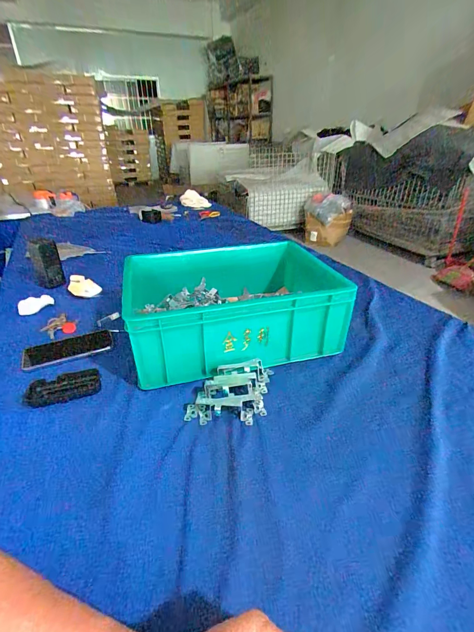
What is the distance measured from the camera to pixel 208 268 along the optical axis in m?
0.797

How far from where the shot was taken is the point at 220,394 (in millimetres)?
522

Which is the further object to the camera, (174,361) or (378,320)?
(378,320)

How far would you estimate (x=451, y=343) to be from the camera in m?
0.674

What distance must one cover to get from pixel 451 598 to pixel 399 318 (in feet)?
1.747

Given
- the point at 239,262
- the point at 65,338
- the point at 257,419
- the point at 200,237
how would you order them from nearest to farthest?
the point at 257,419 < the point at 65,338 < the point at 239,262 < the point at 200,237

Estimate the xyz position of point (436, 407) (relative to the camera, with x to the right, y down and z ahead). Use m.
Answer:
(0.326, 0.150, 0.532)

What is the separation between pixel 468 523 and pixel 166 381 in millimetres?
447

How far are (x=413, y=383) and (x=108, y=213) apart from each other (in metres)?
1.502

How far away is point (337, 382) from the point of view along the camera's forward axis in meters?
0.583

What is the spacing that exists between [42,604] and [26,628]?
1.5 cm

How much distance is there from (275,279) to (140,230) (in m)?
0.979

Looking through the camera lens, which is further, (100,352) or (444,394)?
(100,352)

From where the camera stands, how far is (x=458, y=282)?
2343 mm

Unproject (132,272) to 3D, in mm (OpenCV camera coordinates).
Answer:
(-244, -102, 757)

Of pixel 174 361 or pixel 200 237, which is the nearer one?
pixel 174 361

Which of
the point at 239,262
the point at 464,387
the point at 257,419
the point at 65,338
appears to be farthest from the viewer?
the point at 239,262

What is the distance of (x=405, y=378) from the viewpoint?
58.4cm

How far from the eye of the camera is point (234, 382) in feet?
1.745

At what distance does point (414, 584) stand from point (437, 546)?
0.056 metres

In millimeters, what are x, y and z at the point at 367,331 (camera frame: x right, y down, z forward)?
(277, 33, 690)

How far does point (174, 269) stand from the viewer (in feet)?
2.555

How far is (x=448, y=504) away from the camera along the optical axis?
15.77 inches
